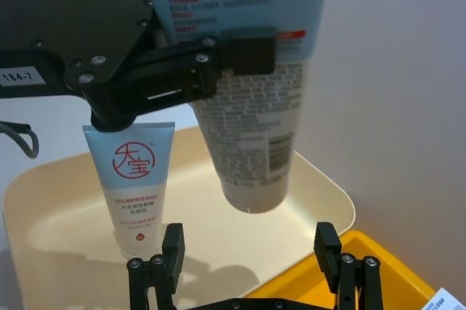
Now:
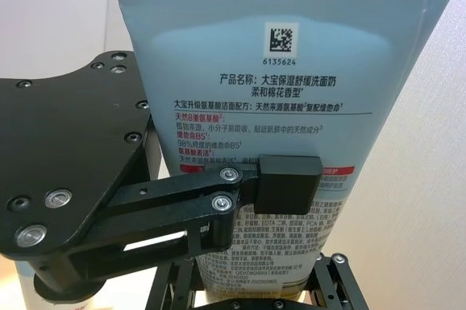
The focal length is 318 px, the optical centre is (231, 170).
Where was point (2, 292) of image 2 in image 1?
[91, 206]
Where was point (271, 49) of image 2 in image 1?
out of view
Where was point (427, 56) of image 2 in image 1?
out of view
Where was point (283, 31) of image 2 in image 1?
out of view
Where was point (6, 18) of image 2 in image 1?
out of view
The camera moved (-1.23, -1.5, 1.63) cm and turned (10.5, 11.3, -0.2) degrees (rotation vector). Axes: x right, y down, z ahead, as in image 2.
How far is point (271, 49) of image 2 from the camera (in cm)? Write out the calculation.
Match in image 1: out of view, so can't triangulate
Estimated depth ~ 6.4 cm
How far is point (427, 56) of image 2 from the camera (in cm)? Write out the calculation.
Match in image 1: out of view, so can't triangulate
Estimated depth ~ 25.7 cm
